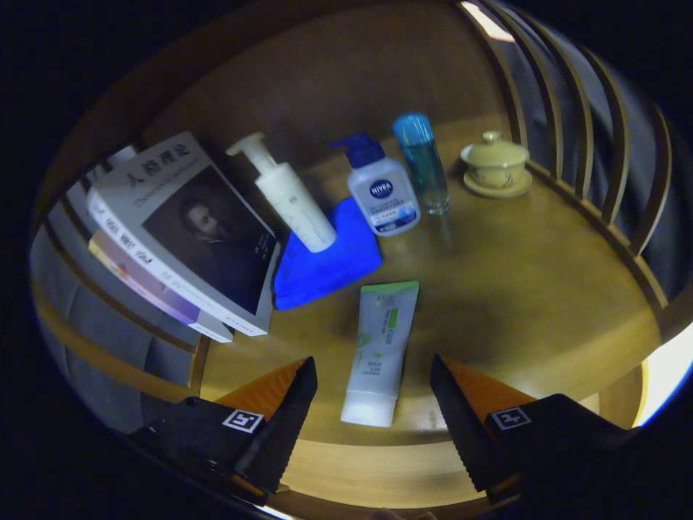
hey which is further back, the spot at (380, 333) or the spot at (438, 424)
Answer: the spot at (380, 333)
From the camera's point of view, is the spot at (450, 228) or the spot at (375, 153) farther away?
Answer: the spot at (450, 228)
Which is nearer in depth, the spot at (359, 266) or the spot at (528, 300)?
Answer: the spot at (528, 300)
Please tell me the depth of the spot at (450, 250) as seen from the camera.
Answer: around 21.5 centimetres
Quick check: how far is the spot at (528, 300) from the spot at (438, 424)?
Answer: around 12.8 centimetres
